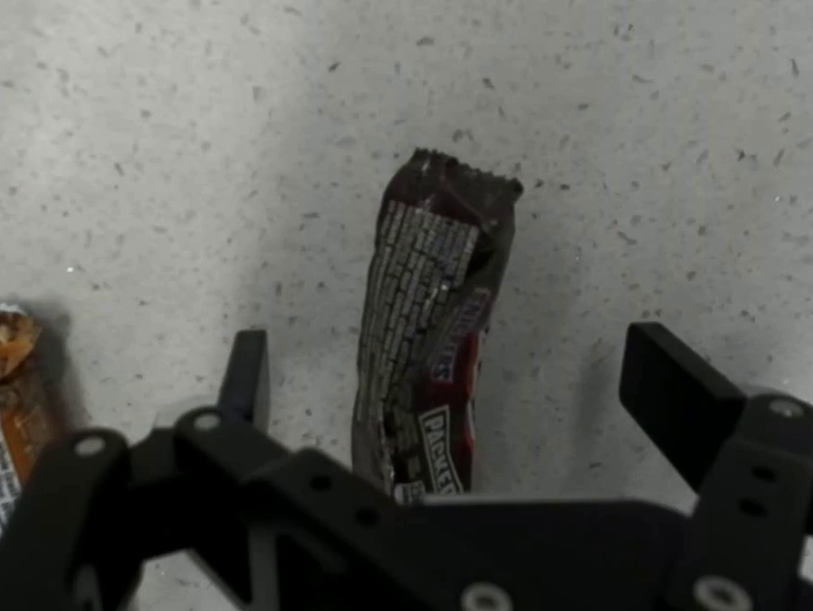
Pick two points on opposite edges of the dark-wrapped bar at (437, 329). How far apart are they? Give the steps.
Real size ≈ 2.7 cm
Opposite edges: (362, 316), (481, 337)
Apparent size = √((481 - 362)² + (337 - 316)²) = 121 px
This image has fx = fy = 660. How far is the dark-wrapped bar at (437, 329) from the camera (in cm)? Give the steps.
Distance = focal length × real size / apparent size = 660 × 2.7 / 121 = 14.7 cm
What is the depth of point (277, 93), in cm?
15.4
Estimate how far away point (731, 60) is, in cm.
15.7
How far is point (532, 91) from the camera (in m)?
0.157
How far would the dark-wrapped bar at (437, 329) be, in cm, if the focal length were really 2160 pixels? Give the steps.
Distance = focal length × real size / apparent size = 2160 × 2.7 / 121 = 48.2 cm
